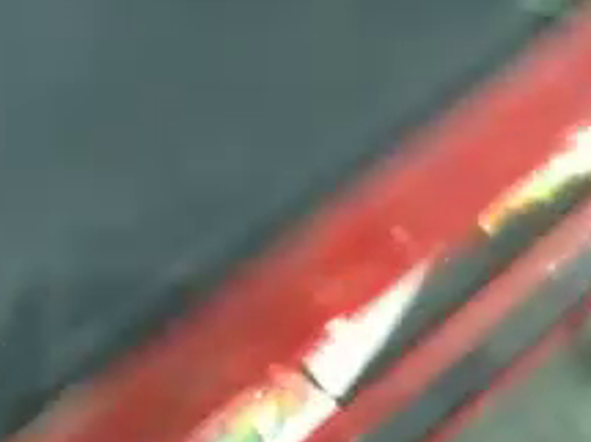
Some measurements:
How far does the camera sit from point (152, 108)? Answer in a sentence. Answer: The distance from the camera to point (152, 108) is 24.7 cm.
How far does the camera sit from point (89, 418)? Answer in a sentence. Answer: The distance from the camera to point (89, 418) is 20.7 cm.
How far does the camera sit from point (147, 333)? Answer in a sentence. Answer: The distance from the camera to point (147, 333) is 21.7 cm.
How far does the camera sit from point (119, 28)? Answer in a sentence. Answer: The distance from the camera to point (119, 28) is 25.8 cm.
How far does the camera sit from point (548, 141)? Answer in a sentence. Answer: The distance from the camera to point (548, 141) is 26.5 cm.
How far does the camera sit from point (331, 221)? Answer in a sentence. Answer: The distance from the camera to point (331, 221) is 23.5 cm.
